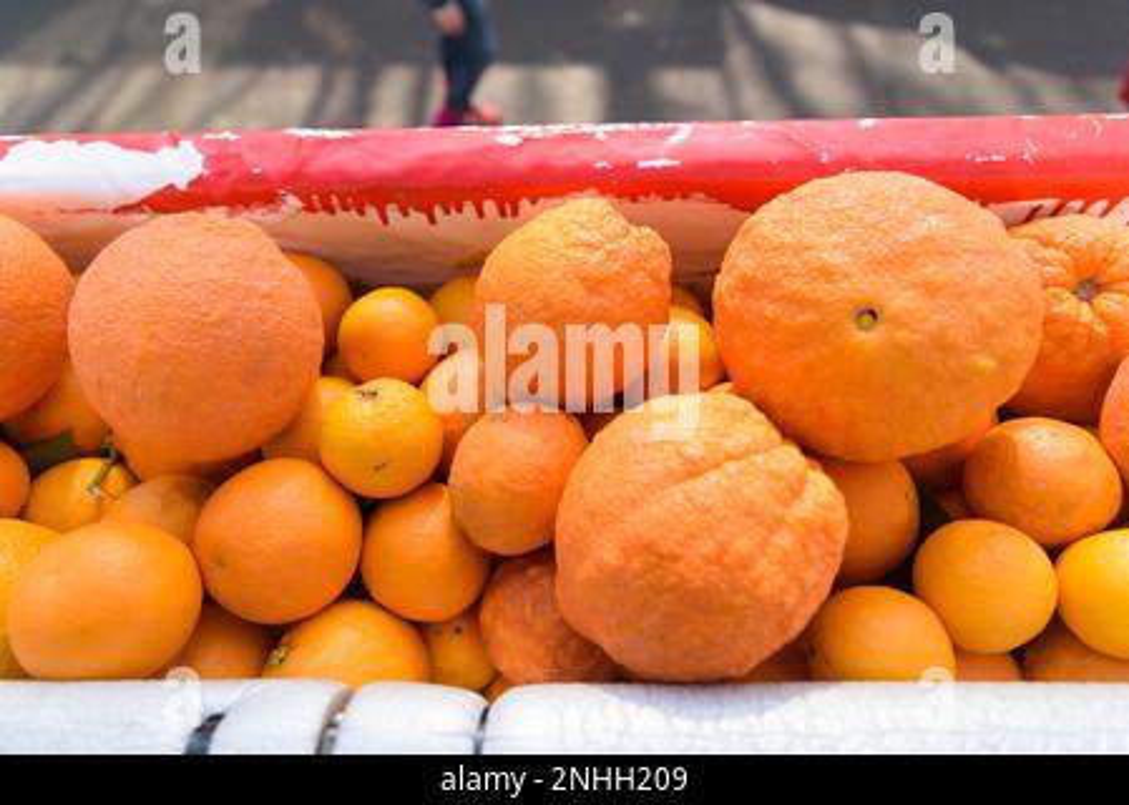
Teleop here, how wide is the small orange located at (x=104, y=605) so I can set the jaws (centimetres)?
6

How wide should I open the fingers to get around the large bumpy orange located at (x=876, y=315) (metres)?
0.12

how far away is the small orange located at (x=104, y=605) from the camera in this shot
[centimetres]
60

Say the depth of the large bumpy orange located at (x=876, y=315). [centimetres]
57

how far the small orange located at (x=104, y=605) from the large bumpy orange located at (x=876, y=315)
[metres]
0.32

